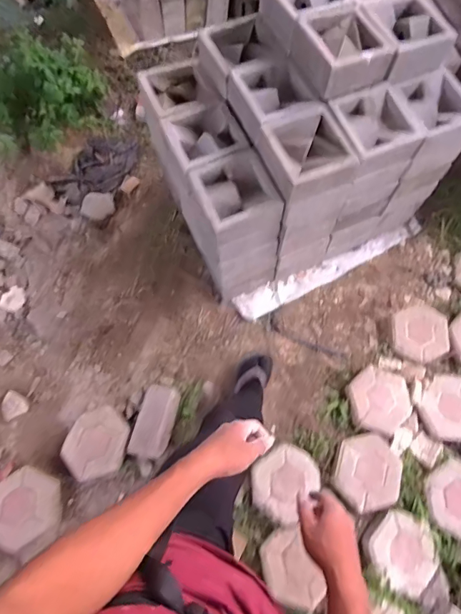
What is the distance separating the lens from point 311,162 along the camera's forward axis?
3.546ft

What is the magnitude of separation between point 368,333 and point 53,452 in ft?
3.701

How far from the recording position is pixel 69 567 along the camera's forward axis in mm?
443

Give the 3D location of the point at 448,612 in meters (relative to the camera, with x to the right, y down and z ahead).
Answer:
(0.622, 0.862, 1.259)

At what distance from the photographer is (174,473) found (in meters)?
0.563

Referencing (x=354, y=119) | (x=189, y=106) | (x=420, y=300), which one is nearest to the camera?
(x=354, y=119)

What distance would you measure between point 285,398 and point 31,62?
143.6 centimetres

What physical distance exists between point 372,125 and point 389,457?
0.999 meters

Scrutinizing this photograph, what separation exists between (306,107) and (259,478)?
1.068 m

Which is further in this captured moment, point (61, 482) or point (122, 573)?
point (61, 482)

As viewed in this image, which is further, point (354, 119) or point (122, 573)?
point (354, 119)

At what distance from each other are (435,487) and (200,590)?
1093mm

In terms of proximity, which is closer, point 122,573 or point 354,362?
point 122,573

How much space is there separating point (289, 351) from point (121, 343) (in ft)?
1.948

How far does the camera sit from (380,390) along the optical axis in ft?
4.602

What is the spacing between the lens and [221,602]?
0.484 m

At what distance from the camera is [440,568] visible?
4.257 ft

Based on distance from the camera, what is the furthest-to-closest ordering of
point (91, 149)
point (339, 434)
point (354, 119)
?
1. point (91, 149)
2. point (339, 434)
3. point (354, 119)

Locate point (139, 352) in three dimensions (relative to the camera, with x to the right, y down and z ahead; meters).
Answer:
(-0.311, 0.151, 1.544)

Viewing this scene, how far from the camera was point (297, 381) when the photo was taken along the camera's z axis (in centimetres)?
146.3

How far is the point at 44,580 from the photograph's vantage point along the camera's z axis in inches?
16.54

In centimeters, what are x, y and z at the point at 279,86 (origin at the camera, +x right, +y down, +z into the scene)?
(14.3, -64.1, 119.1)

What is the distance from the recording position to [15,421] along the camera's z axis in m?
1.546
